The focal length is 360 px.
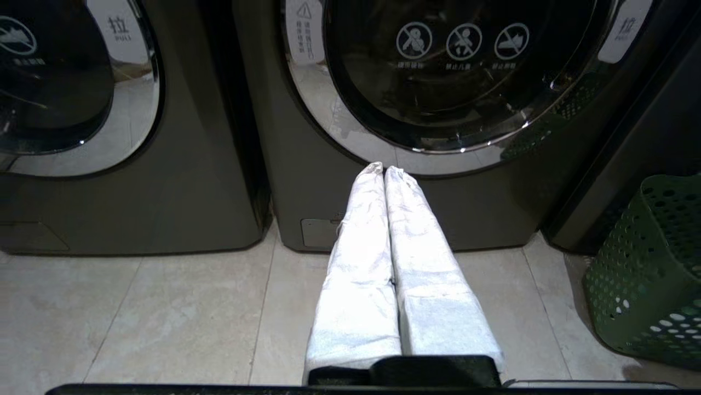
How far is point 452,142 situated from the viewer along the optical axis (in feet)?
2.20

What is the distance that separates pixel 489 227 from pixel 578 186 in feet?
0.72

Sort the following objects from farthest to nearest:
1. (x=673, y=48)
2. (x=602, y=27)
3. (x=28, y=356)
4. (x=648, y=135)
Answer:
(x=28, y=356)
(x=648, y=135)
(x=673, y=48)
(x=602, y=27)

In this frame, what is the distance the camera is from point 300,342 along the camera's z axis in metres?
0.79

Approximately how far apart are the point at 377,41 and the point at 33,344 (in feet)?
3.12

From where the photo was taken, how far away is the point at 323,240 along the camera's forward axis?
89.4 centimetres

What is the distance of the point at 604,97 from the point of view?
0.62 meters

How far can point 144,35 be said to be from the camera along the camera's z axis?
0.52m

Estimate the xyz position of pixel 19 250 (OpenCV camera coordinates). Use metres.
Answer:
(-0.824, 0.128, 0.900)

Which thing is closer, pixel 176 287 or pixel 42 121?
pixel 42 121

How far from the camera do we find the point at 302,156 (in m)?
0.69

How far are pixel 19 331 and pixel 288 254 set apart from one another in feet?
2.02

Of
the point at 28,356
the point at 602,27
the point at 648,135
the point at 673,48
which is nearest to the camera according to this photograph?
the point at 602,27

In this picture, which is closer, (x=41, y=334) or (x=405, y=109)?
(x=405, y=109)

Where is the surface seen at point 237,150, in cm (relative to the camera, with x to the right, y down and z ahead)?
(-22.5, -9.8, 72.5)

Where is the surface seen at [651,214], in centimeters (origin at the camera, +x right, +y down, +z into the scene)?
(53.8, 2.8, 63.8)

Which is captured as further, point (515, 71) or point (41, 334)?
point (41, 334)

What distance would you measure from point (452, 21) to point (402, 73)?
0.332 feet

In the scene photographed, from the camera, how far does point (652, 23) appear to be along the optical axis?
533mm

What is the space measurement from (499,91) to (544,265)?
54.1 centimetres

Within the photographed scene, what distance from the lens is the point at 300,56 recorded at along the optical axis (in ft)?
1.77

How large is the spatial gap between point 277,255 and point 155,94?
49.3 cm

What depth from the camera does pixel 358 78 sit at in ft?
1.93
